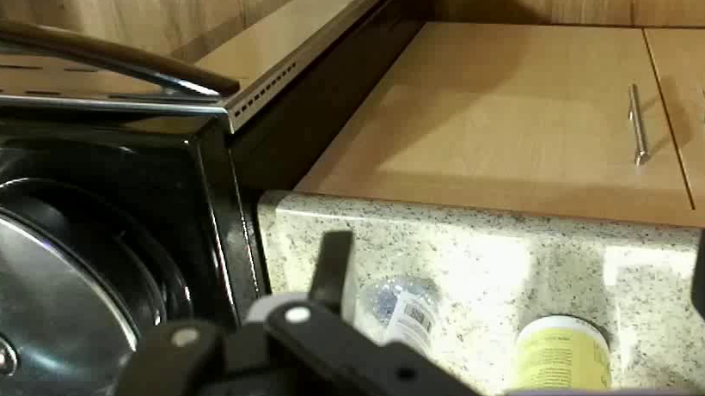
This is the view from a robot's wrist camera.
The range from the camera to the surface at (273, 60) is 648 millimeters.
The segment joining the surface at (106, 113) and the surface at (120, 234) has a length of 107 millimeters.
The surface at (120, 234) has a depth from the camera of 582 millimeters.
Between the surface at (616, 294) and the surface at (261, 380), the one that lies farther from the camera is the surface at (616, 294).
